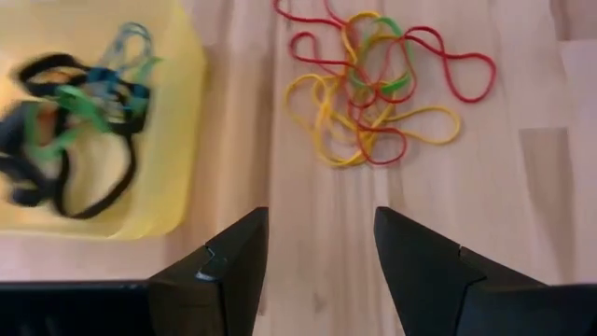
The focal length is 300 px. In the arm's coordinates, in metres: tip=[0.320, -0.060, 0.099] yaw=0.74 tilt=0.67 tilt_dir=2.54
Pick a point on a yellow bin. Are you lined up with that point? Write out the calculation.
Yellow bin: pixel (47, 26)
Spot straight below the gripper: (343, 243)
Offset right in the image ~ -0.256 m
Offset up in the image ~ 0.190 m
Image right, in the arm's axes = (cos(yaw), sin(yaw)) = (cos(0.74), sin(0.74)) = (0.738, 0.674)
Image up, in the arm's axes = (-sin(yaw), cos(yaw)) = (-0.674, 0.738)
Move = offset right * image right + offset up * image up = -0.256 * (0.738, 0.674) + 0.190 * (-0.674, 0.738) = (-0.317, -0.032) m
Goal = tip + move = (0.320, -0.060) + (-0.317, -0.032) = (0.003, -0.092) m
Length of the move = sqrt((-0.317)**2 + (-0.032)**2) = 0.319 m
Lined up (within 0.02 m)? 0.319 >= 0.02, so no
